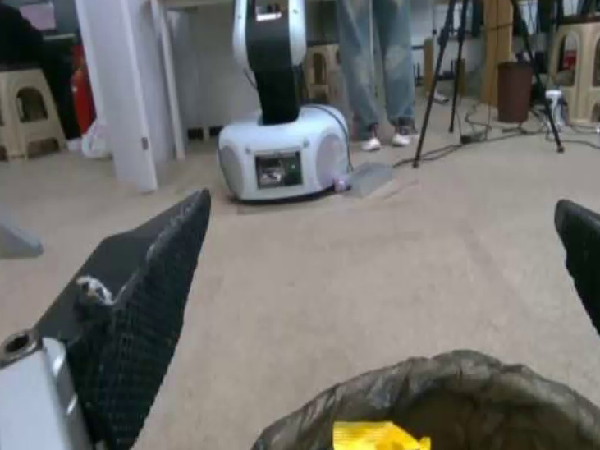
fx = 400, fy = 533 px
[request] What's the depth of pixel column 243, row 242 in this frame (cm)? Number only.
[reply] 123.9
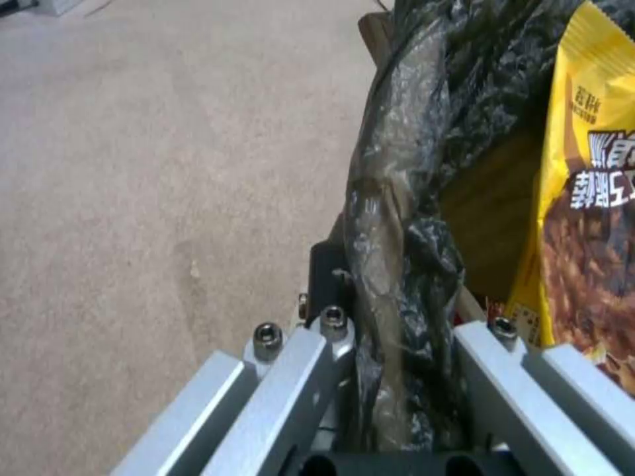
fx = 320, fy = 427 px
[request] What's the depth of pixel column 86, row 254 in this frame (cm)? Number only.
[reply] 50.8
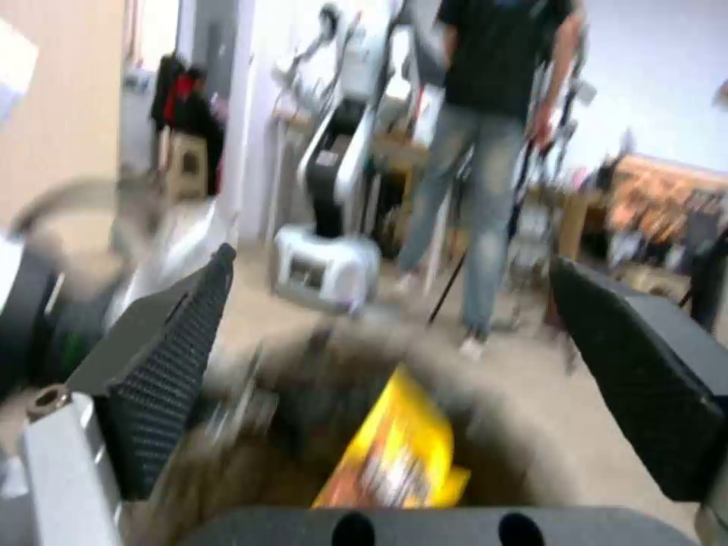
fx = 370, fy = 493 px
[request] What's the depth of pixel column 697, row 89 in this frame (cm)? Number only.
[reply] 310.7
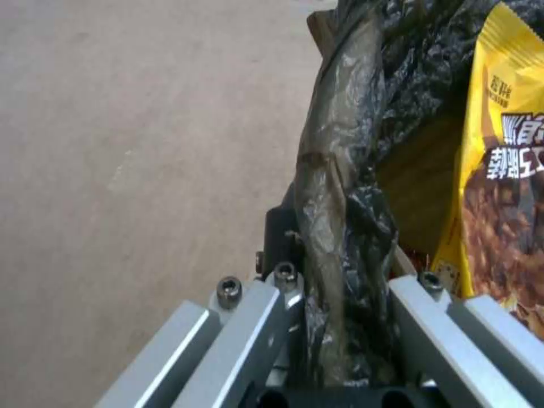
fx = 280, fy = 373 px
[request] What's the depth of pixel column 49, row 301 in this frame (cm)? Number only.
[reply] 41.8
